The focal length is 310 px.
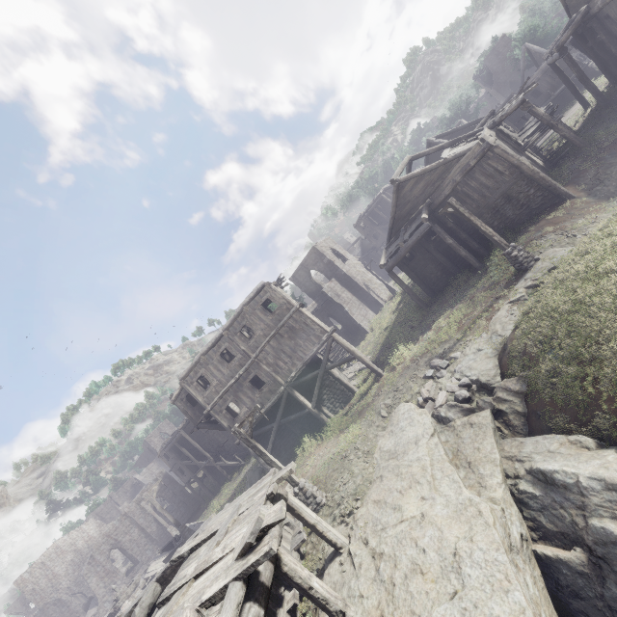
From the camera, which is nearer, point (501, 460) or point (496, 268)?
point (501, 460)

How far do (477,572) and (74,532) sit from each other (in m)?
71.2

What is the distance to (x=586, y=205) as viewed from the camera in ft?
53.2

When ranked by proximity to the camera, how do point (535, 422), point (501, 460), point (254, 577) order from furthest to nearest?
point (535, 422), point (501, 460), point (254, 577)

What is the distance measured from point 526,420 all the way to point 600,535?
4155 mm

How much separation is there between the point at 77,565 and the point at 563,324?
73492 mm

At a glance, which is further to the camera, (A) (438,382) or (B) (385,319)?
(B) (385,319)

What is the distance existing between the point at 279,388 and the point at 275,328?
4012 millimetres

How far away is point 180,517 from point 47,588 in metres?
26.8

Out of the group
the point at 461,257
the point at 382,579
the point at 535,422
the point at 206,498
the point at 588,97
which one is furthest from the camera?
the point at 206,498

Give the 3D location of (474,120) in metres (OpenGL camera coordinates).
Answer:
(15.28, 17.23, -28.34)

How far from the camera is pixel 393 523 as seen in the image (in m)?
8.42

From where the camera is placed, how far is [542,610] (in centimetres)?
564

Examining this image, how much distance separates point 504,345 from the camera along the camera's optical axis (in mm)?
11977

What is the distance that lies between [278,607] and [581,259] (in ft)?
46.1

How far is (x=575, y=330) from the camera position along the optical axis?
8.48 metres

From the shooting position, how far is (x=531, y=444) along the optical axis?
8141 millimetres

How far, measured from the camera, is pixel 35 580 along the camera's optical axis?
1875 inches

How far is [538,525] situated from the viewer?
707 cm

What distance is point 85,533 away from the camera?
5262 centimetres

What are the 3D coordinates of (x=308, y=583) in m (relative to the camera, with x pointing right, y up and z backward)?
(0.01, -6.18, -6.93)

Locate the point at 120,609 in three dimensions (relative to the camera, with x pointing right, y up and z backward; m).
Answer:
(-12.66, -20.34, -20.83)

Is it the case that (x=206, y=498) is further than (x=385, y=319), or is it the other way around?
(x=206, y=498)
